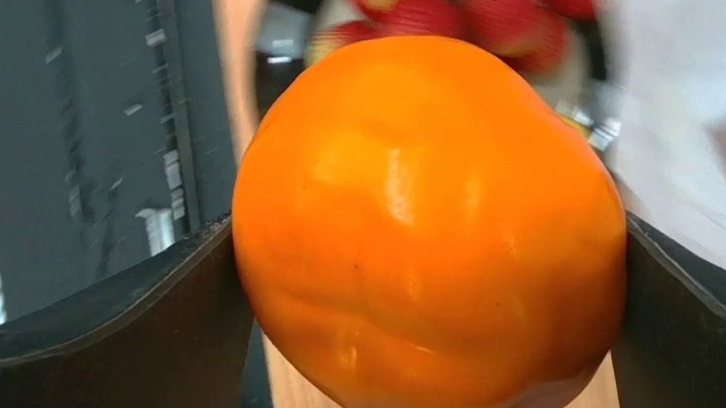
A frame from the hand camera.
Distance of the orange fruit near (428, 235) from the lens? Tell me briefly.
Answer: That's 103mm.
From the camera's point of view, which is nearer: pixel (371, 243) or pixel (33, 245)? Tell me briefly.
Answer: Pixel (371, 243), it seems.
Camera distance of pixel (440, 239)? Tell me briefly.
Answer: 102mm or so.
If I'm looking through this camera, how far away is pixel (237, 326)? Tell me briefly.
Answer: Around 138mm.
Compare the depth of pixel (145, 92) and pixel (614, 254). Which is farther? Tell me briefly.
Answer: Pixel (145, 92), it's more distant.
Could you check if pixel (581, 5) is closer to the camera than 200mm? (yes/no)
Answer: No.
